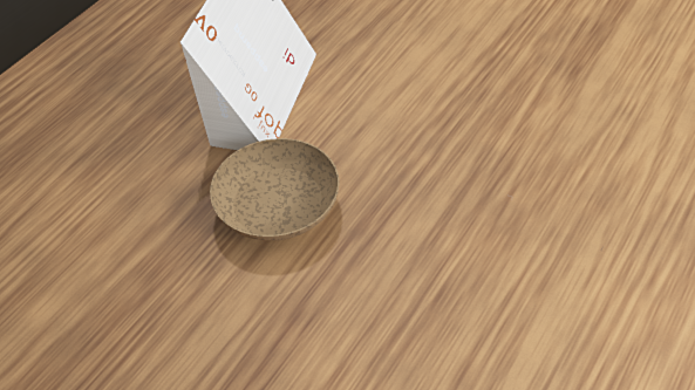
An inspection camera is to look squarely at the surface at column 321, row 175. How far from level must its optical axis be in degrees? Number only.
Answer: 45
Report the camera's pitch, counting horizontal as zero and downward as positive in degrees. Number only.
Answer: 50
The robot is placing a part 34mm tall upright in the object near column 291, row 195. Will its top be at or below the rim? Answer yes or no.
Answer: No
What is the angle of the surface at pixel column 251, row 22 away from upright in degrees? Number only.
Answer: 27
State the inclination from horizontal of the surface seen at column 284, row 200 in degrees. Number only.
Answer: 0
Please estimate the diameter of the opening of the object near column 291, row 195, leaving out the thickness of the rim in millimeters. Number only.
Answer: 89
